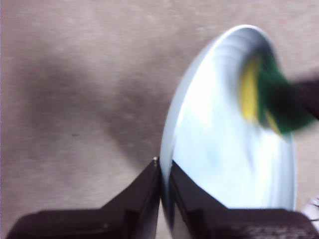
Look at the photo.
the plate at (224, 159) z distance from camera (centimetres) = 17.9
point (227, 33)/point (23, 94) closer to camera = point (227, 33)
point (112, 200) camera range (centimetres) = 8.5
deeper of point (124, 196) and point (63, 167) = point (63, 167)
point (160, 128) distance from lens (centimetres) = 28.4
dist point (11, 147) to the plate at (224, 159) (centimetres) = 21.2
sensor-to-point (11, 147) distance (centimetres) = 23.5
